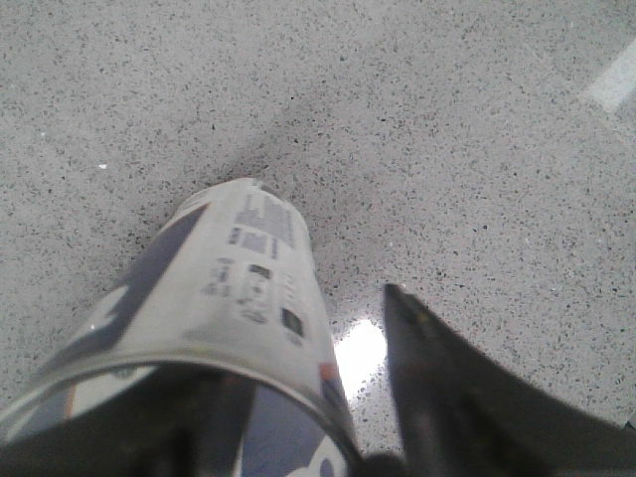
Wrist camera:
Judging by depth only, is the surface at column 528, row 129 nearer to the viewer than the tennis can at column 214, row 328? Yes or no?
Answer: no
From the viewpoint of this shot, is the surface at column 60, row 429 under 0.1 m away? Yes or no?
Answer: yes
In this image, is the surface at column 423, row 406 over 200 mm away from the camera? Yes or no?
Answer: no
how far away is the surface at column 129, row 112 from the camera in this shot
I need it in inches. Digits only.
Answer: 11.9
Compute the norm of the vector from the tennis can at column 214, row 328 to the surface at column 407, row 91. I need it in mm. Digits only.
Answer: 261
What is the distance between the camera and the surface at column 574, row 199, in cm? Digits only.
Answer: 32.8
